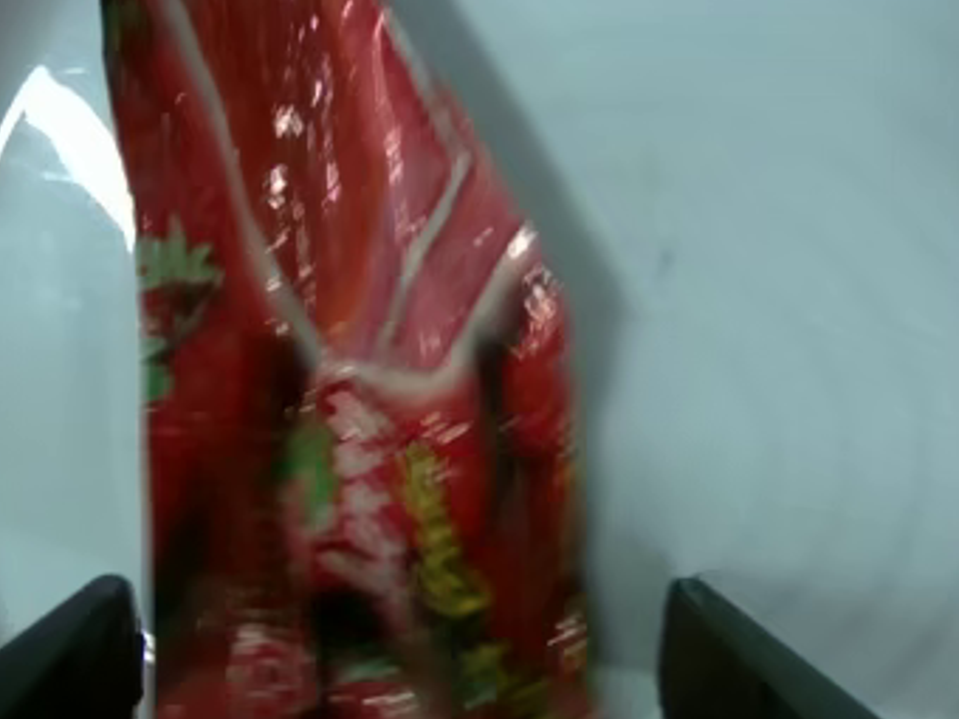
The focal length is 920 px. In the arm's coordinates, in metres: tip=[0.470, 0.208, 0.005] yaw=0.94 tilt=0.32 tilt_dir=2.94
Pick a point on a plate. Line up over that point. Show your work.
Plate: pixel (861, 35)
Spot straight below the gripper: (395, 621)
Gap right in the image ≈ 0.042 m
Gap up in the image ≈ 0.059 m
Image right, in the arm's axes = (cos(yaw), sin(yaw)) = (cos(0.94), sin(0.94)) = (0.590, 0.808)
Image up, in the arm's axes = (-sin(yaw), cos(yaw)) = (-0.808, 0.590)
Move = gap right * image right + gap up * image up = 0.042 * (0.590, 0.808) + 0.059 * (-0.808, 0.590) = (-0.023, 0.069) m
Target = tip + move = (0.470, 0.208) + (-0.023, 0.069) = (0.447, 0.277) m
Length of the move = sqrt((-0.023)^2 + 0.069^2) = 0.073 m
Lined up before moving (within 0.02 m)? 0.073 >= 0.02, so no
